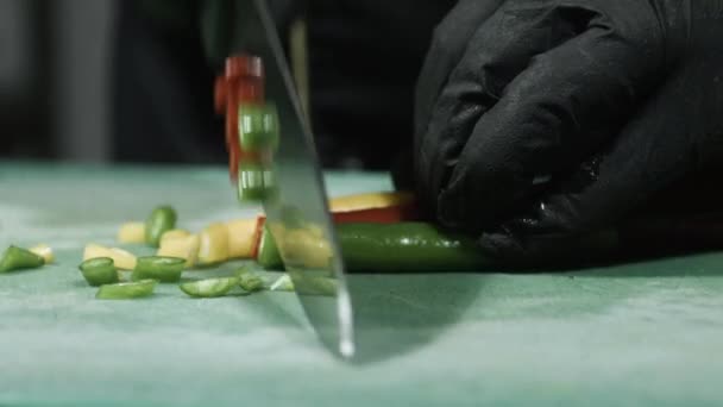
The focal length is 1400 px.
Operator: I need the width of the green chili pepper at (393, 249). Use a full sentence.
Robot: The real-world width of the green chili pepper at (393, 249) is close to 1.6 cm.
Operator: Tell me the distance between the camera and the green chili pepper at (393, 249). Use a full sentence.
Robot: From where the picture was taken, the green chili pepper at (393, 249) is about 48.6 cm away.
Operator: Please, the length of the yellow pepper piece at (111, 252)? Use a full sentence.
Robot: The span of the yellow pepper piece at (111, 252) along its longest direction is 1.8 cm.
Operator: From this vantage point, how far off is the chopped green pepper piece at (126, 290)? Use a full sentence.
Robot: The camera sees the chopped green pepper piece at (126, 290) at a depth of 44.8 cm.
